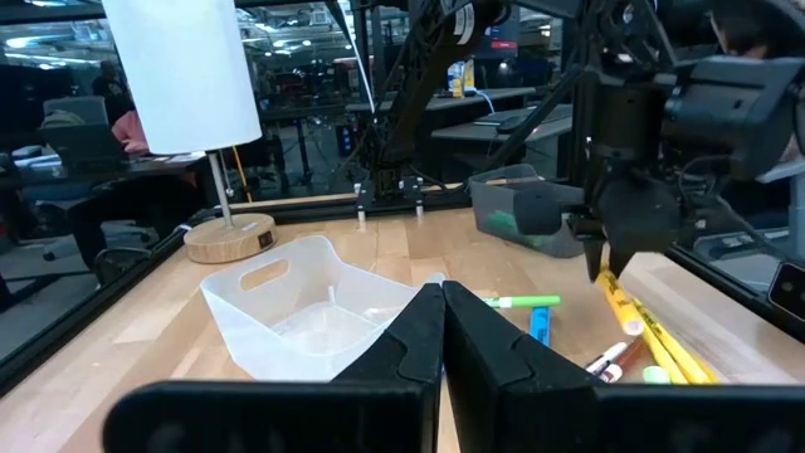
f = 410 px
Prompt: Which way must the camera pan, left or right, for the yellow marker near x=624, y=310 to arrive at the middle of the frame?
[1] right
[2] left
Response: 1

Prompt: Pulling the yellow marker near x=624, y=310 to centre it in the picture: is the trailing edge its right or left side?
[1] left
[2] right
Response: 2

